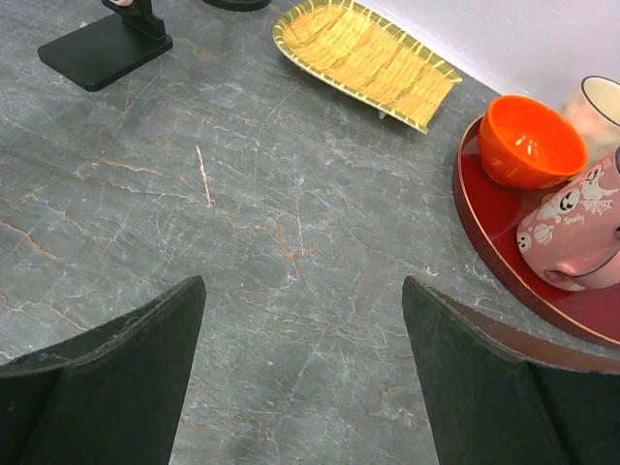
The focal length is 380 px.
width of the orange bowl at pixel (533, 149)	112 mm
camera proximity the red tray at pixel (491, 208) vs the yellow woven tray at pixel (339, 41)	the red tray
